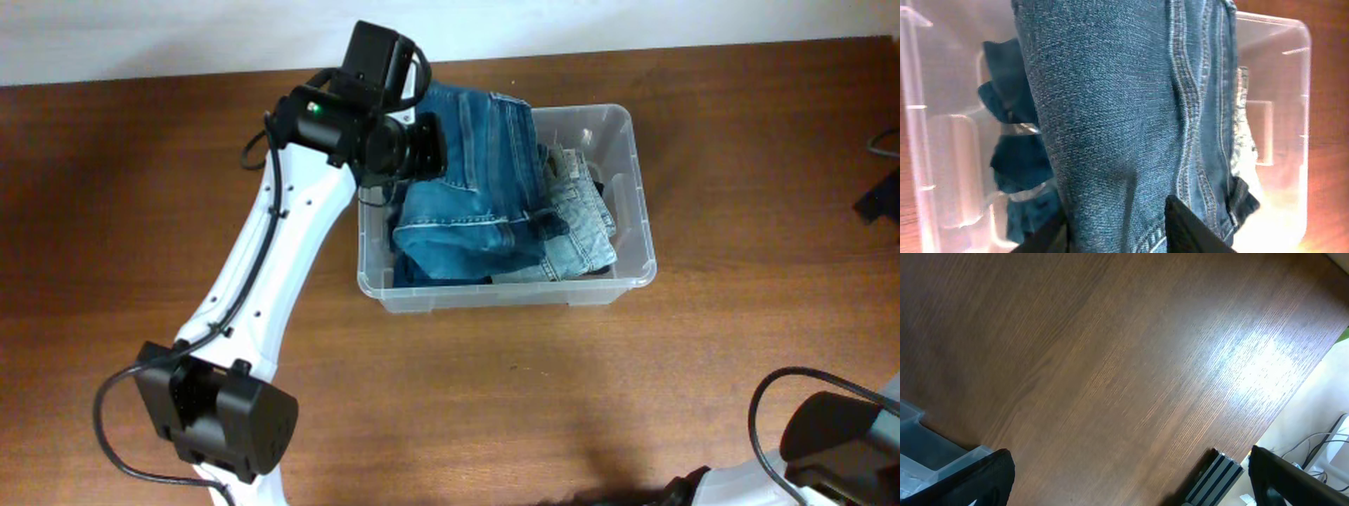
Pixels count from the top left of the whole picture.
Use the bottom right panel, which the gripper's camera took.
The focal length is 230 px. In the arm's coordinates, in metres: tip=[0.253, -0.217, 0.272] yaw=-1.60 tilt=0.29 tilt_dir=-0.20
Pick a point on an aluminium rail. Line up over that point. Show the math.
Aluminium rail: at (1217, 478)
Where the gripper would land: (1114, 374)
Gap right in the picture ≈ 0.184 m
Gap up in the picture ≈ -0.185 m
Picture right, in the arm's axes = (cos(yaw), sin(yaw)) = (cos(-1.60), sin(-1.60)) = (-0.029, -1.000)
Picture up, in the arm's axes = (-sin(yaw), cos(yaw)) = (1.000, -0.029)
Move = gap right · picture right + gap up · picture up = 0.184 · (-0.029, -1.000) + (-0.185) · (1.000, -0.029) = (-0.190, -0.179) m
Target = tip + move = (0.253, -0.217) + (-0.190, -0.179) = (0.063, -0.396) m
Distance to move = √((-0.190)² + (-0.179)²) = 0.261 m
Lined up already (within 0.02 m)? 0.261 ≥ 0.02, so no
